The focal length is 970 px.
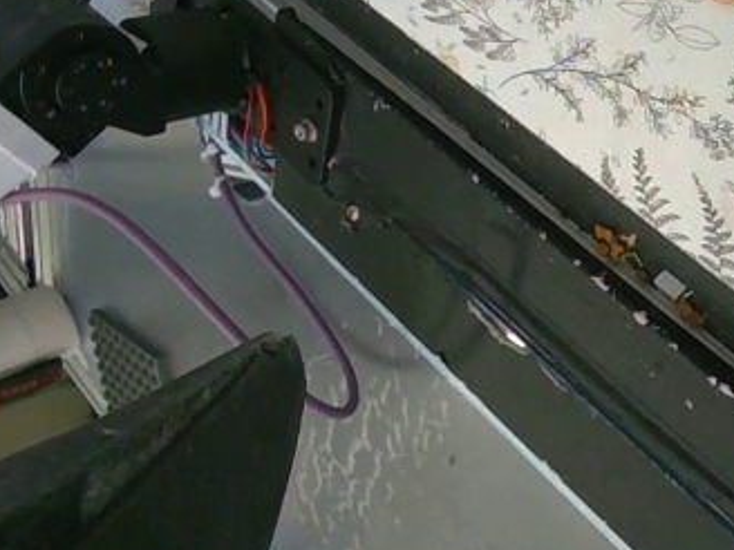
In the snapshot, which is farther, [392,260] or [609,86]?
[392,260]

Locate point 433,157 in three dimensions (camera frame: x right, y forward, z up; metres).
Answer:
(0.036, 0.504, 0.061)

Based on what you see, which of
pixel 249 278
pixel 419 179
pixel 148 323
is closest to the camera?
pixel 419 179

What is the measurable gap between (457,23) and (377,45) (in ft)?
0.293

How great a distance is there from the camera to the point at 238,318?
29.42 inches

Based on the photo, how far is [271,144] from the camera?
0.618m

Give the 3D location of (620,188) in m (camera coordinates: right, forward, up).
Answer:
(0.110, 0.408, 0.037)

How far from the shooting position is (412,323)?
56.2 centimetres

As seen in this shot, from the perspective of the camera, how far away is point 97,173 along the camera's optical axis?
87.4 cm

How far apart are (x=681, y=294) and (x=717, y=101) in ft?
0.325

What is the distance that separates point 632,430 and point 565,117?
151 mm

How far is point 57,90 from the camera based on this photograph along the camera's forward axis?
527 mm

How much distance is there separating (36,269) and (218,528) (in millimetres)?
1028

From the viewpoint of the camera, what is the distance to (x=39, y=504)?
0.090 m

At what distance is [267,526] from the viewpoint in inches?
5.61

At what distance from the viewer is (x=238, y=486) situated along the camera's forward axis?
12.9cm

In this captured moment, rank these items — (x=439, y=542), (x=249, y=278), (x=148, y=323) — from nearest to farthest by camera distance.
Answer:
(x=439, y=542) < (x=249, y=278) < (x=148, y=323)

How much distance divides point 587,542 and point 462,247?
0.550 ft

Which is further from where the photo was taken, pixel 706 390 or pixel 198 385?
pixel 706 390

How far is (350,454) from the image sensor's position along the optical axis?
2.223 feet

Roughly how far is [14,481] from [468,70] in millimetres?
393

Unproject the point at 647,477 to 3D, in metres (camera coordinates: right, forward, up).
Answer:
(0.133, 0.446, -0.096)

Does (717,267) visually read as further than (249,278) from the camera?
No
